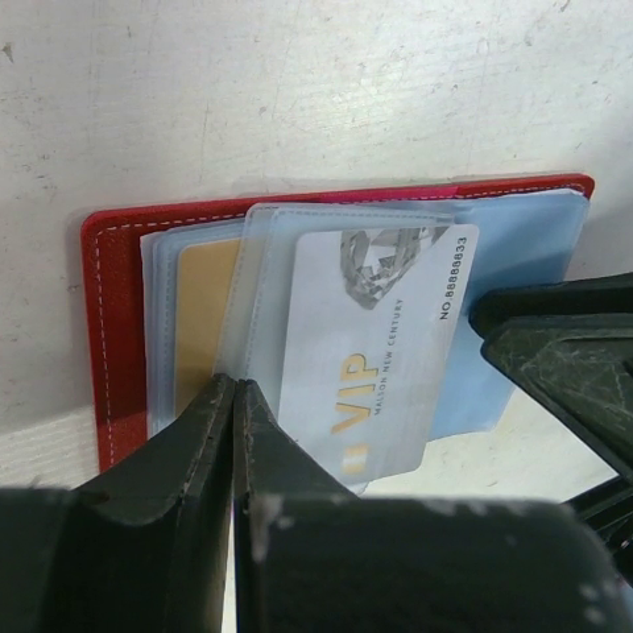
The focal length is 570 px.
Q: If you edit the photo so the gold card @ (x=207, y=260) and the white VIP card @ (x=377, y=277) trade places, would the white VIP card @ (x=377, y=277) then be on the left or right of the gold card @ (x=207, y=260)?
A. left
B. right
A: A. left
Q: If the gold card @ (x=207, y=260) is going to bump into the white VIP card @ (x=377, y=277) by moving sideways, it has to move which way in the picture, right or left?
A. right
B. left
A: A. right
